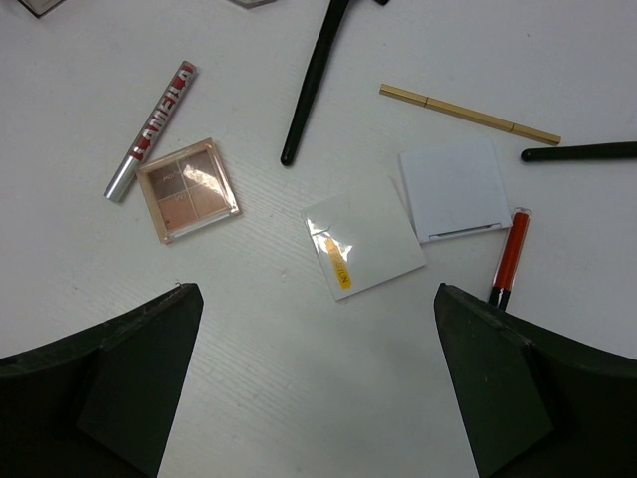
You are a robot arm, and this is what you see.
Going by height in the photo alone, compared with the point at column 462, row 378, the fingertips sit higher.
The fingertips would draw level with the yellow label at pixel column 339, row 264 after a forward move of 99 mm.
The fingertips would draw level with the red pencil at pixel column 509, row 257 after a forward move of 103 mm.
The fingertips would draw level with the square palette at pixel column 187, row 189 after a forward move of 154 mm.
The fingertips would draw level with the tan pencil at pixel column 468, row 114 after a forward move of 205 mm.
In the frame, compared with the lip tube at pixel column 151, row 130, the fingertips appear lower.
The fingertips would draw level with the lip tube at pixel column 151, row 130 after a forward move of 192 mm.
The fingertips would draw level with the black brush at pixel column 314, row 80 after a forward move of 226 mm.
